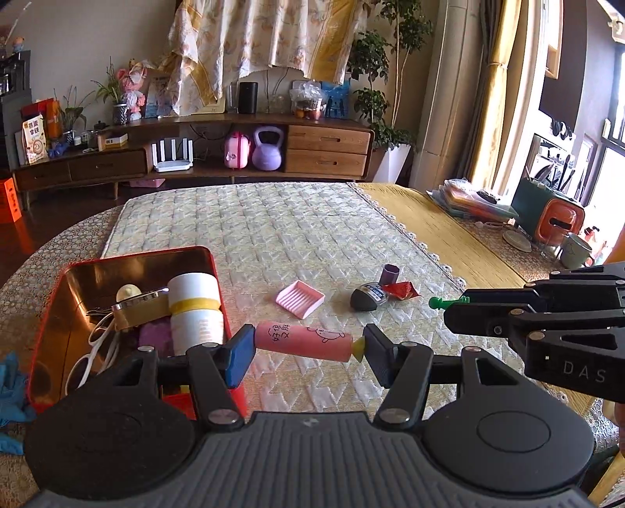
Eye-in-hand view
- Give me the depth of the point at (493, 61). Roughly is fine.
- Close to 118 centimeters.
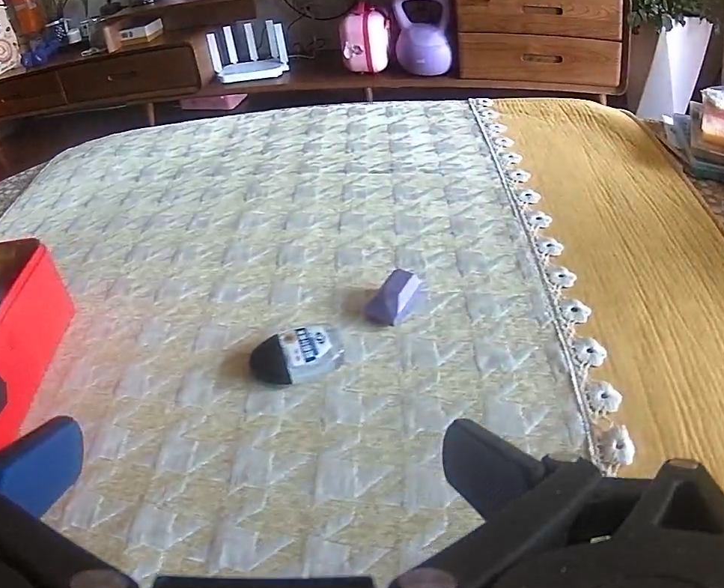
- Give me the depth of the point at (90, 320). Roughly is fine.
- Close to 37 centimeters.
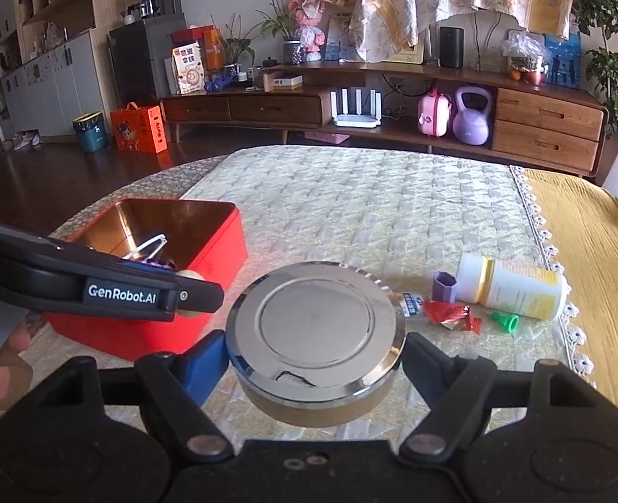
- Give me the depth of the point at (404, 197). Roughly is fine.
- Close to 51 centimeters.
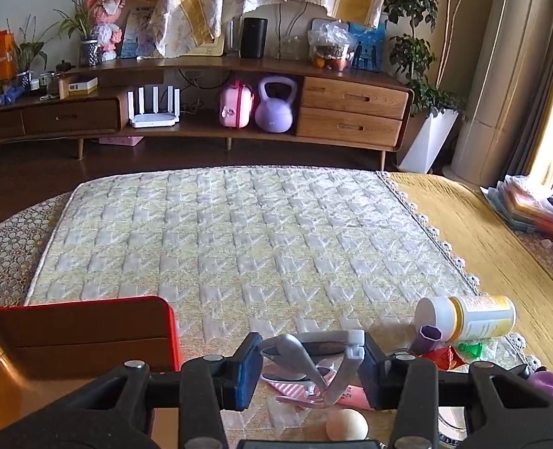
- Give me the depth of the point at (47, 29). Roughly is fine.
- Close to 149 centimeters.
